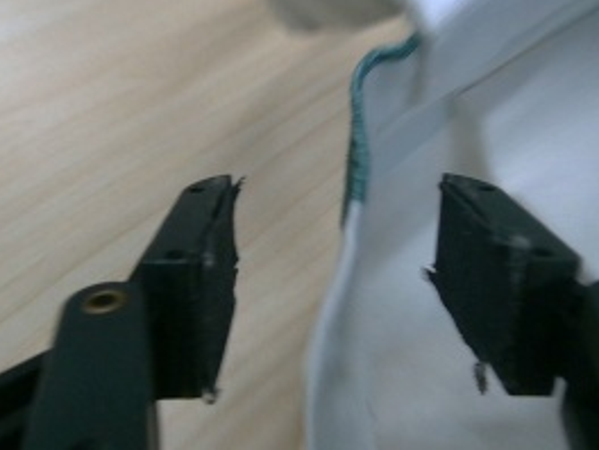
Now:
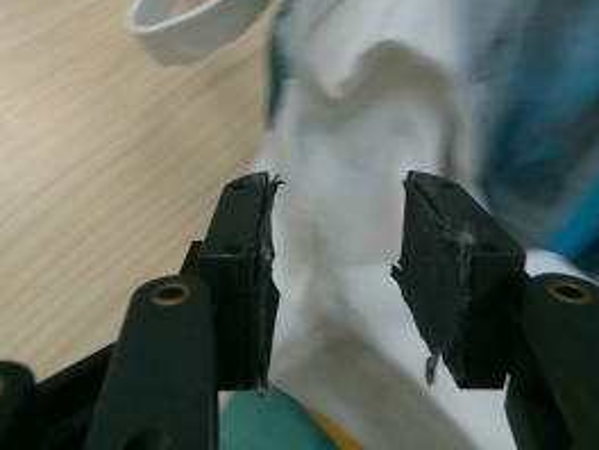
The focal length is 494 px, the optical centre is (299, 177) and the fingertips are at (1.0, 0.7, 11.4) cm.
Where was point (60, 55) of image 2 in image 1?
[104, 48]
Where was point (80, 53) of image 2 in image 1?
[134, 49]
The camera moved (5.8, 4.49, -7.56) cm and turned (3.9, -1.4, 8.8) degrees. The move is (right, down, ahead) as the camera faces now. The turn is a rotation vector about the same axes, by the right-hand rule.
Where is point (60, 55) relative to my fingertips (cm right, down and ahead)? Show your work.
Match in image 1: (104, 48)
Lens distortion: small
Corrected for the turn = (104, 48) rotated by (-3.9, 1.4, -8.8) degrees = (106, 114)
Parallax in y = 114 - 55 = 59 px
Pixels from centre = 114 - 177 = -63 px
Depth = (focal length * move down - pixels from centre * move ahead) / parallax = (494 * 4.49 - (-63) * (-7.56)) / 59 = (2218.06 - 476.28) / 59 = 1741.78 / 59 = 29.5 cm
Right of the camera = (x - centre x) * depth / focal length = (60 - 299) * 29.5 / 494 = -14.3 cm
Down from the camera = (y - centre y) * depth / focal length = (55 - 177) * 29.5 / 494 = -7.3 cm
From the fingertips = (right, down, depth) - fingertips = (-14.3, -7.3, 29.5) - (1.0, 0.7, 11.4) = (-15.3, -8.0, 18.1) cm
If I closed now, would that point be between the fingertips? no
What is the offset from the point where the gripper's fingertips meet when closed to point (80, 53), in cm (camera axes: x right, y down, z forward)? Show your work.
Match in image 1: (134, 49)
Lens distortion: small
Corrected for the turn = (134, 49) rotated by (-3.9, 1.4, -8.8) degrees = (135, 110)
Parallax in y = 110 - 53 = 57 px
Pixels from centre = 110 - 177 = -67 px
Depth = (focal length * move down - pixels from centre * move ahead) / parallax = (494 * 4.49 - (-67) * (-7.56)) / 57 = (2218.06 - 506.52) / 57 = 1711.54 / 57 = 30.0 cm
Right of the camera = (x - centre x) * depth / focal length = (80 - 299) * 30.0 / 494 = -13.3 cm
Down from the camera = (y - centre y) * depth / focal length = (53 - 177) * 30.0 / 494 = -7.5 cm
From the fingertips = (right, down, depth) - fingertips = (-13.3, -7.5, 30.0) - (1.0, 0.7, 11.4) = (-14.3, -8.2, 18.6) cm
If I closed now, would that point be between the fingertips? no
